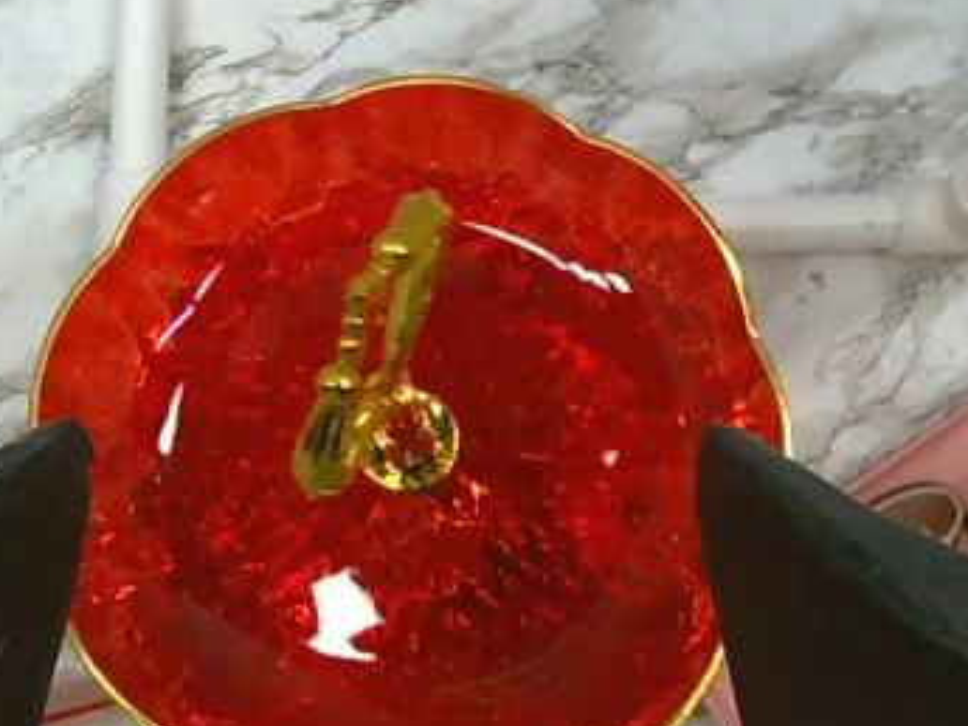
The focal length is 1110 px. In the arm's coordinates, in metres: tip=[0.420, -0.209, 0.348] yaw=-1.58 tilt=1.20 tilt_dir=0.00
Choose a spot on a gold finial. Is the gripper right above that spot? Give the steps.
Gold finial: pixel (403, 434)
Where the gripper would land: (421, 536)
Offset right in the image ~ -0.004 m
Offset up in the image ~ 0.021 m
Image right, in the arm's axes = (cos(yaw), sin(yaw)) = (cos(-1.58), sin(-1.58)) = (-0.009, -1.000)
Image up, in the arm's axes = (-sin(yaw), cos(yaw)) = (1.000, -0.009)
Move = offset right * image right + offset up * image up = -0.004 * (-0.009, -1.000) + 0.021 * (1.000, -0.009) = (0.021, 0.004) m
New position = tip + move = (0.420, -0.209) + (0.021, 0.004) = (0.441, -0.205) m
Length of the move = sqrt(0.021**2 + 0.004**2) = 0.021 m
Lined up (within 0.02 m)? 0.021 >= 0.02, so no
